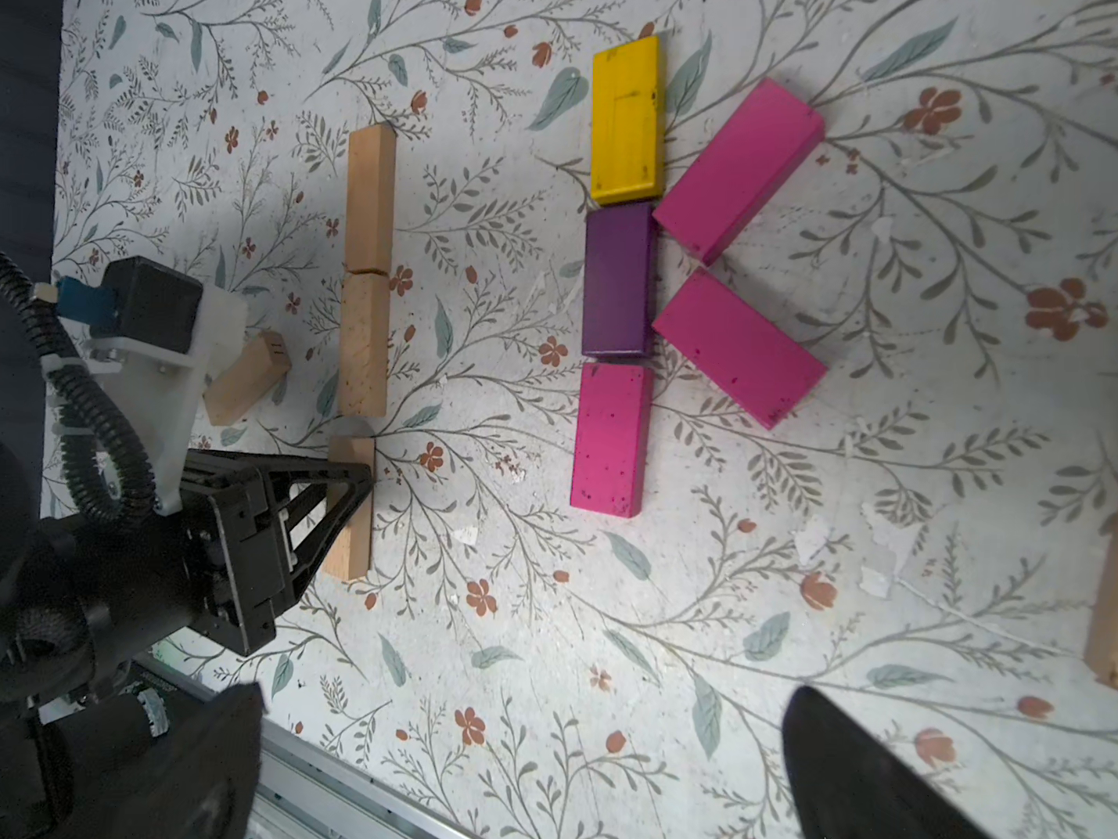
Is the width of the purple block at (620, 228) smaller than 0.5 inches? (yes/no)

no

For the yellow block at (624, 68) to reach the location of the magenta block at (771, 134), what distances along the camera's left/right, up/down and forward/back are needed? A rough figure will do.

2 inches to the right, then 2 inches down, then 1 inch back

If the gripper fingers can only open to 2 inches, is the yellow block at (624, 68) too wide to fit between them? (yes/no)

no

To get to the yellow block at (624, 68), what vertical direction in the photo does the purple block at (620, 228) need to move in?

up

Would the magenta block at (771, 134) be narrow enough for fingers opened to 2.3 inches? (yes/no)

yes

